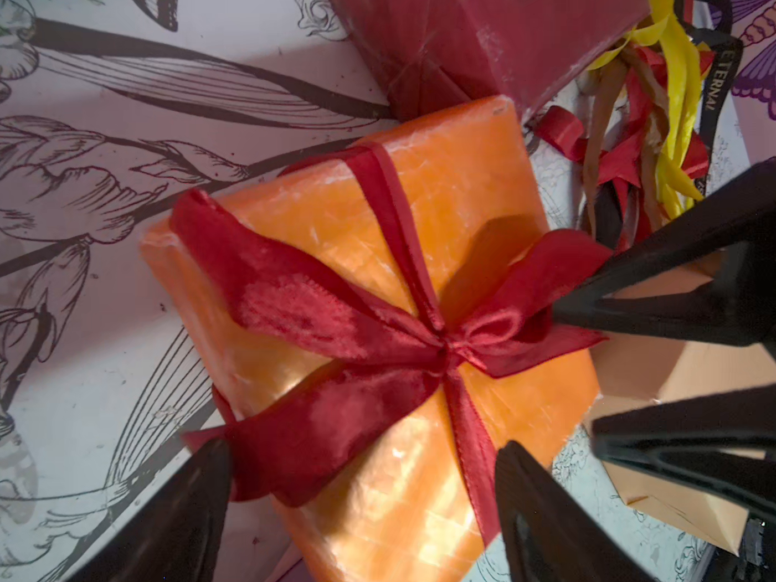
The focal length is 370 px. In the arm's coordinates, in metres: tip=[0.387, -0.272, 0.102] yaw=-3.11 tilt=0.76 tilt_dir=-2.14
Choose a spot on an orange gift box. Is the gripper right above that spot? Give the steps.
Orange gift box: at (389, 530)
Spot straight below the gripper: (357, 454)
Offset right in the image ≈ 0.012 m
Offset up in the image ≈ -0.023 m
Image right, in the arm's axes = (cos(yaw), sin(yaw)) = (cos(-3.11), sin(-3.11)) = (-1.000, -0.032)
Image up, in the arm's axes = (-sin(yaw), cos(yaw)) = (0.032, -1.000)
Move = offset right * image right + offset up * image up = 0.012 * (-1.000, -0.032) + (-0.023) * (0.032, -1.000) = (-0.013, 0.023) m
New position = tip + move = (0.387, -0.272) + (-0.013, 0.023) = (0.374, -0.249) m
Distance to move = sqrt((-0.013)^2 + 0.023^2) = 0.026 m
Lined up (within 0.02 m)? 0.026 >= 0.02, so no
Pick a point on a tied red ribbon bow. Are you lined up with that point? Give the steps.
Tied red ribbon bow: at (400, 355)
Spot straight below the gripper: (357, 454)
Offset right in the image ≈ 0.010 m
Offset up in the image ≈ 0.024 m
Image right, in the arm's axes = (cos(yaw), sin(yaw)) = (cos(-3.11), sin(-3.11)) = (-1.000, -0.032)
Image up, in the arm's axes = (-sin(yaw), cos(yaw)) = (0.032, -1.000)
Move = offset right * image right + offset up * image up = 0.010 * (-1.000, -0.032) + 0.024 * (0.032, -1.000) = (-0.009, -0.024) m
New position = tip + move = (0.387, -0.272) + (-0.009, -0.024) = (0.378, -0.296) m
Distance to move = sqrt((-0.009)^2 + (-0.024)^2) = 0.026 m
Lined up (within 0.02 m)? 0.026 >= 0.02, so no
